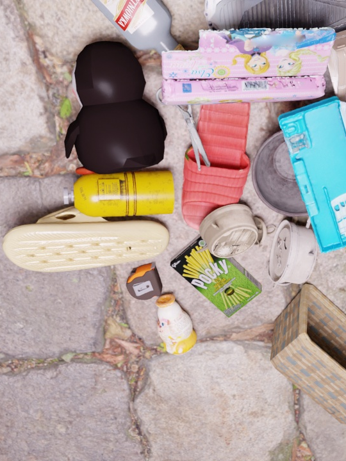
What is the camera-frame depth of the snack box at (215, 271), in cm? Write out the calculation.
Edge pixels: (185, 247), (248, 303)
Real size across the view ≈ 14.7 cm
Size in the image = √((248 - 185)² + (303 - 247)²) = 84 px
Focal length ≈ 590 px
Distance from the camera = focal length × real size / size in the image = 590 × 14.7 / 84 = 103.2 cm
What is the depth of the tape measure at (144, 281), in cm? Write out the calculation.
Edge pixels: (145, 263), (145, 299)
Real size across the view ≈ 6.3 cm
Size in the image = 299 - 263 = 36 px
Distance from the camera = focal length × real size / size in the image = 590 × 6.3 / 36 = 103.2 cm
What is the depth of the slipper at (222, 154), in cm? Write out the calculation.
Edge pixels: (205, 104), (197, 229)
Real size across the view ≈ 19.7 cm
Size in the image = √((205 - 197)² + (229 - 104)²) = 125 px
Distance from the camera = focal length × real size / size in the image = 590 × 19.7 / 125 = 93.0 cm
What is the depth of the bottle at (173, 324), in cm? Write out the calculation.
Edge pixels: (163, 294), (183, 353)
Real size across the view ≈ 11.2 cm
Size in the image = √((183 - 163)² + (353 - 294)²) = 62 px
Distance from the camera = focal length × real size / size in the image = 590 × 11.2 / 62 = 106.6 cm
